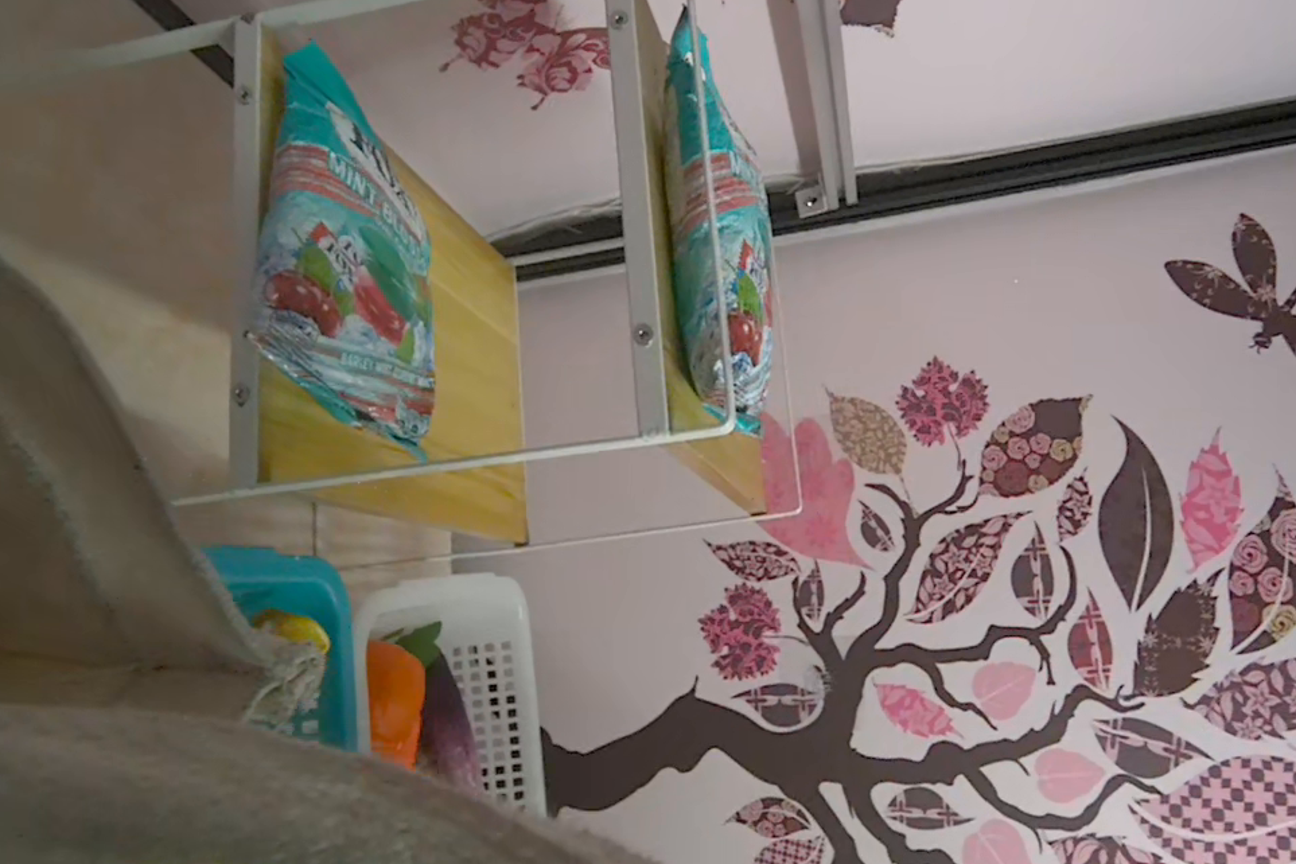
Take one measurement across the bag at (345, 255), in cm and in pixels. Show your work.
Actual size ≈ 15.4 cm
Opposite edges: (345, 85), (345, 423)
Apparent size = 423 − 85 = 338 px
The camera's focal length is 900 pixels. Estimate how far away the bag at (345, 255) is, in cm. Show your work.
Depth = focal length × actual size ÷ apparent size = 900 × 15.4 ÷ 338 = 41.0 cm
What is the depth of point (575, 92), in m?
0.786
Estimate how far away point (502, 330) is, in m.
0.645
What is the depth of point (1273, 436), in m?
0.812
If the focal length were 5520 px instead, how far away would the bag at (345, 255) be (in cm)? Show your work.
Depth = focal length × actual size ÷ apparent size = 5520 × 15.4 ÷ 338 = 251.5 cm
